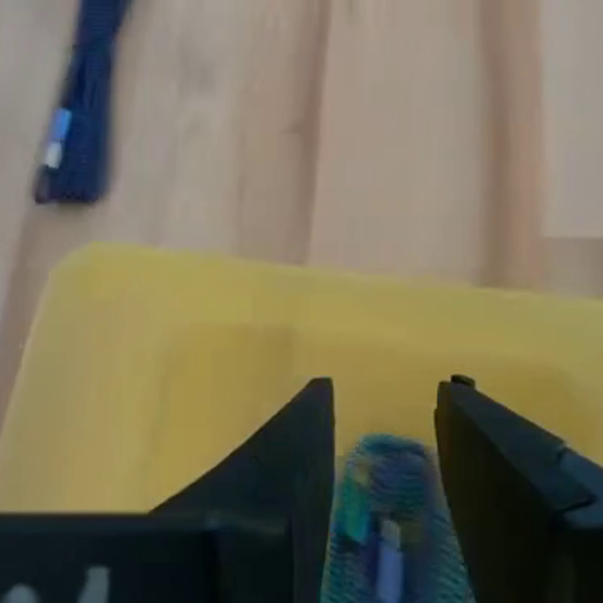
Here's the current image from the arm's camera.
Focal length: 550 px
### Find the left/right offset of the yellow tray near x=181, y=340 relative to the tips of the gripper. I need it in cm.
It's 7.4 cm to the left.

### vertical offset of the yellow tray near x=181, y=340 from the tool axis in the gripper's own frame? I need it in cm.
Shift 3.5 cm down.

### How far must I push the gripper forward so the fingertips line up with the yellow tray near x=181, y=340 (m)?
Approximately 0.105 m.

